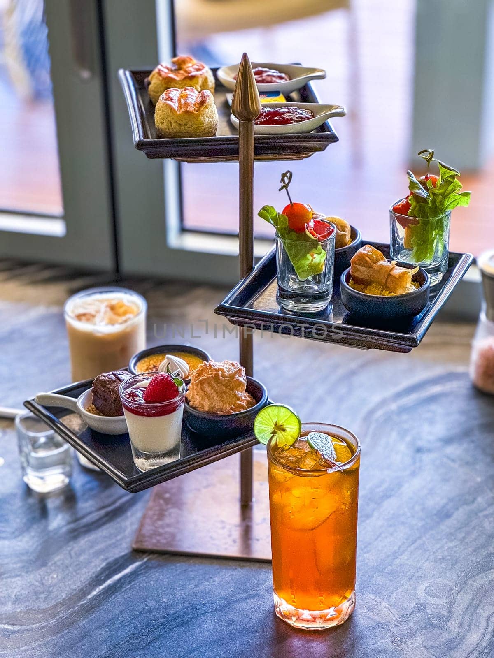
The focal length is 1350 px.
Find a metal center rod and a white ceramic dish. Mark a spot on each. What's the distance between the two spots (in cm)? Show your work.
Metal center rod: pixel (245, 223), depth ≈ 104.0 cm
White ceramic dish: pixel (301, 125), depth ≈ 99.1 cm
Difference in the image plane ≈ 8.0 cm
Depth difference = 104.0 − 99.1 = 4.9 cm
Total distance = √(difference in the image plane² + depth difference²) = √(8.0² + 4.9²) = 9.4 cm
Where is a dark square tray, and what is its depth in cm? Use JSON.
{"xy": [335, 318], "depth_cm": 96.6}
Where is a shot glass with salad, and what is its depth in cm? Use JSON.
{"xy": [301, 254], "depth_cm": 95.1}
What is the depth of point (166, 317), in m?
1.53
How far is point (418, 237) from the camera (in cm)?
98.2
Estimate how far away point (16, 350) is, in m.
1.46
